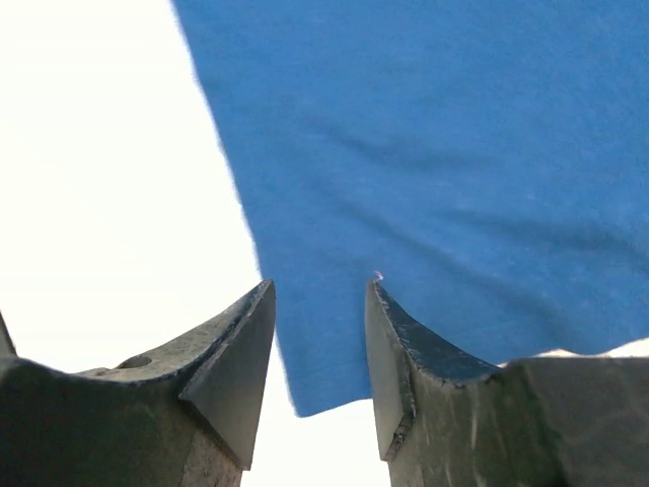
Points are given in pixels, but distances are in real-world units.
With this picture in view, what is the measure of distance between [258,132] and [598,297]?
0.21 meters

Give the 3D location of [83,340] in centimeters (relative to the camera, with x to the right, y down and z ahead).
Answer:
(-16.4, 6.5, 26.0)

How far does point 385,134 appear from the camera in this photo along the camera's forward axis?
217 mm

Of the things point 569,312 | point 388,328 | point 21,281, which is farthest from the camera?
point 21,281

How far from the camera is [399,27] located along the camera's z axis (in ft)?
0.68

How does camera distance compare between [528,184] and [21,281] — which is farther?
[21,281]

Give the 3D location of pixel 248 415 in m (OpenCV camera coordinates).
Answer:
(-0.023, 0.047, 0.107)

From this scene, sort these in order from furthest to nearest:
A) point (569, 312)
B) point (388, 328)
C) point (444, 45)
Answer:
point (569, 312), point (444, 45), point (388, 328)

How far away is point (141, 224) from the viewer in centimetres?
24.1

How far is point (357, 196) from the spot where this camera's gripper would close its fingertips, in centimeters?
9.0

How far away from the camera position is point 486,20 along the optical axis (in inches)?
7.94

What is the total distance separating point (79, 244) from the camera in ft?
0.81

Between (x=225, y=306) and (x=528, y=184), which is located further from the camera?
(x=225, y=306)

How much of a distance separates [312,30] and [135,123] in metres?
0.11

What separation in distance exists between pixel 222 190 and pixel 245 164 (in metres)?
0.02

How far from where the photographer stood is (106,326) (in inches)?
10.09

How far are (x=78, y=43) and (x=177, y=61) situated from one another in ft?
0.19

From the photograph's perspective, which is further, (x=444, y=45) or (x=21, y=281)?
(x=21, y=281)

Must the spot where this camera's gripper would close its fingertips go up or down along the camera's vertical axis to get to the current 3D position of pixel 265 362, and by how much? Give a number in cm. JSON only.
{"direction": "down", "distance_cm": 2.1}

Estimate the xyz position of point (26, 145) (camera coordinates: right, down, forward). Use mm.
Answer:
(-184, -58, 237)

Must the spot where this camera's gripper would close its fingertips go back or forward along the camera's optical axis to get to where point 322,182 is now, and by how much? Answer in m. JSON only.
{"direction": "forward", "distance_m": 0.075}

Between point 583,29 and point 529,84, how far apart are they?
36 millimetres

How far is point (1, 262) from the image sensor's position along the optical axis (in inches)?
9.98

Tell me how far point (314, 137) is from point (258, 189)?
1.72 inches

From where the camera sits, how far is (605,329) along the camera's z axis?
228 mm

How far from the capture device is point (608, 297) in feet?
0.73

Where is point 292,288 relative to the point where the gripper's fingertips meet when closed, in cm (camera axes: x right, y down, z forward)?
(-1.9, 1.0, 9.0)
